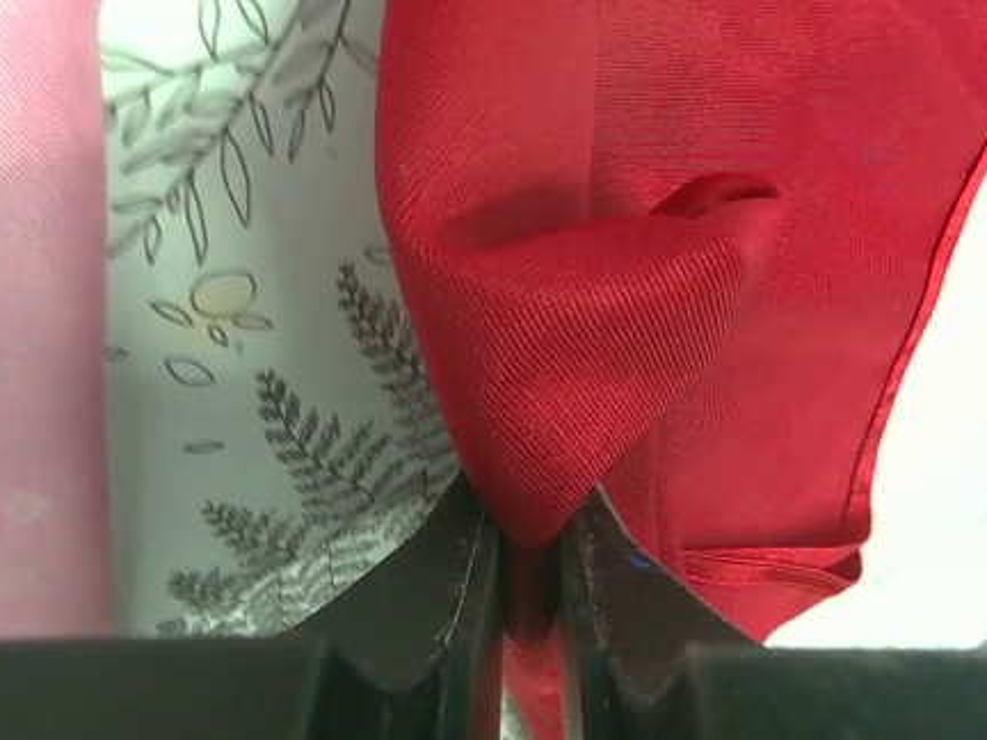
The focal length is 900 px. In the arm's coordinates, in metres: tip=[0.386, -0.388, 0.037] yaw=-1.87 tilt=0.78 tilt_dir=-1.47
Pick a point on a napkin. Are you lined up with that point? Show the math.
Napkin: pixel (741, 161)
Spot straight below the gripper: (485, 447)
Error right in the picture ≈ 0.058 m
Error up in the picture ≈ 0.038 m
Picture right, in the arm's axes = (cos(yaw), sin(yaw)) = (cos(-1.87), sin(-1.87)) = (-0.295, -0.956)
Picture up, in the arm's axes = (-sin(yaw), cos(yaw)) = (0.956, -0.295)
Move = error right × picture right + error up × picture up = 0.058 × (-0.295, -0.956) + 0.038 × (0.956, -0.295) = (0.019, -0.067) m
Target = tip + move = (0.386, -0.388) + (0.019, -0.067) = (0.405, -0.455) m
Length of the move = √(0.019² + (-0.067)²) = 0.070 m
Lined up (within 0.02 m)? 0.070 ≥ 0.02, so no
